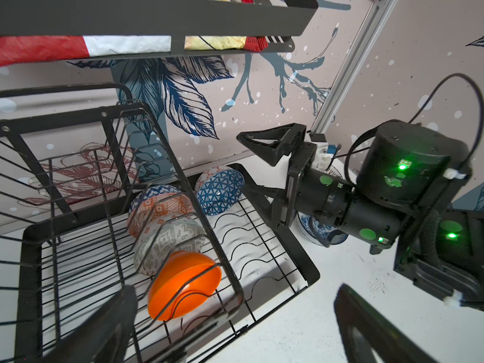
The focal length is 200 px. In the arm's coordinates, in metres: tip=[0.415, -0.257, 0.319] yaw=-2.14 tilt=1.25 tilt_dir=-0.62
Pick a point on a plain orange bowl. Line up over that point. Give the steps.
Plain orange bowl: at (185, 263)
Going straight down, the gripper lands: below the picture
Gap right in the picture: about -0.035 m
Gap up in the picture: about 0.092 m
Picture right, in the arm's axes = (cos(yaw), sin(yaw)) = (cos(-2.14), sin(-2.14)) = (-0.539, -0.842)
Picture up, in the arm's axes = (-sin(yaw), cos(yaw)) = (0.842, -0.539)
Move = gap right * picture right + gap up * picture up = -0.035 * (-0.539, -0.842) + 0.092 * (0.842, -0.539) = (0.096, -0.020) m
New position = tip + move = (0.415, -0.257) + (0.096, -0.020) = (0.511, -0.277) m
Distance to move = sqrt(0.096^2 + (-0.020)^2) = 0.098 m
Lined up to begin with (within 0.02 m)? 0.098 >= 0.02, so no
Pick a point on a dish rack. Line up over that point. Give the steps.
Dish rack: at (40, 269)
Going straight down, the gripper lands: below the picture
Gap right in the picture: about -0.268 m
Gap up in the picture: about 0.105 m
Picture right, in the arm's axes = (cos(yaw), sin(yaw)) = (cos(-2.14), sin(-2.14)) = (-0.539, -0.842)
Picture up, in the arm's axes = (-sin(yaw), cos(yaw)) = (0.842, -0.539)
Move = gap right * picture right + gap up * picture up = -0.268 * (-0.539, -0.842) + 0.105 * (0.842, -0.539) = (0.233, 0.169) m
New position = tip + move = (0.415, -0.257) + (0.233, 0.169) = (0.648, -0.088) m
Distance to move = sqrt(0.233^2 + 0.169^2) = 0.288 m
Lined up to begin with (within 0.02 m)? 0.288 >= 0.02, so no
